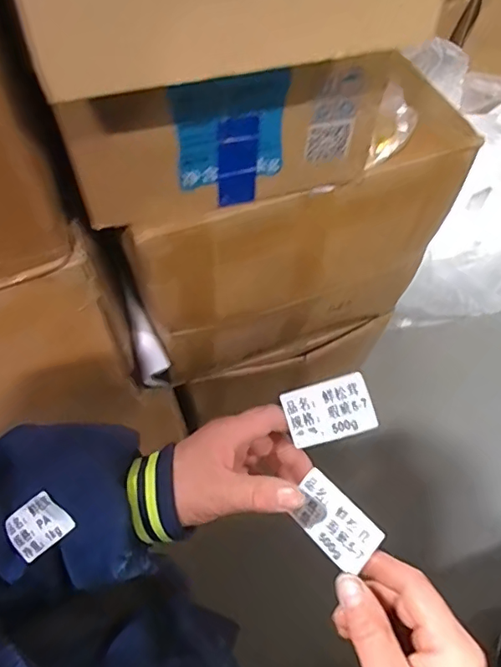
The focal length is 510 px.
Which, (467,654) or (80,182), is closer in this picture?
(467,654)

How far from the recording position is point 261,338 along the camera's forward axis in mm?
936

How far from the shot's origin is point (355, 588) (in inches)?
12.57

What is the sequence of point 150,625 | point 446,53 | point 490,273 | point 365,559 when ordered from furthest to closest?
point 490,273 → point 446,53 → point 150,625 → point 365,559

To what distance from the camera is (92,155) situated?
0.53m

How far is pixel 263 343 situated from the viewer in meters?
0.97

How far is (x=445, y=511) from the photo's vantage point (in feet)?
4.46

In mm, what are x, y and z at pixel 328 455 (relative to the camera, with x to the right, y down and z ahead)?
(186, 292, 1279)

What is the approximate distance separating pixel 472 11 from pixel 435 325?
2.883 ft

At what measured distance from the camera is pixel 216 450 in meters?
0.36

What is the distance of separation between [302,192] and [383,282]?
33.8 centimetres

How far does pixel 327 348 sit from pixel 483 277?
1.957 feet

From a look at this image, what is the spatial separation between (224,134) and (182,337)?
14.76 inches

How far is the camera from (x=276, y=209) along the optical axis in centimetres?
64.8

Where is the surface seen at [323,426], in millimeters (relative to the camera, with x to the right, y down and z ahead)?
(51, 65, 372)

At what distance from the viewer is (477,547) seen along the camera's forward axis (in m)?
1.31

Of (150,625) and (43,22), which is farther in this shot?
(150,625)

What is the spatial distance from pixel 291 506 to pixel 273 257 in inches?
17.10

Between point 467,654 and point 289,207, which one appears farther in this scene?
point 289,207

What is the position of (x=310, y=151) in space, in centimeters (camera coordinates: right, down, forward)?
(7.0, -21.4, 58.8)

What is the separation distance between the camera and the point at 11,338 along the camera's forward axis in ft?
2.00

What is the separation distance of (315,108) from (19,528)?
475mm

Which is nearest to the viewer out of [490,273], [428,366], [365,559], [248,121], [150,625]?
[365,559]
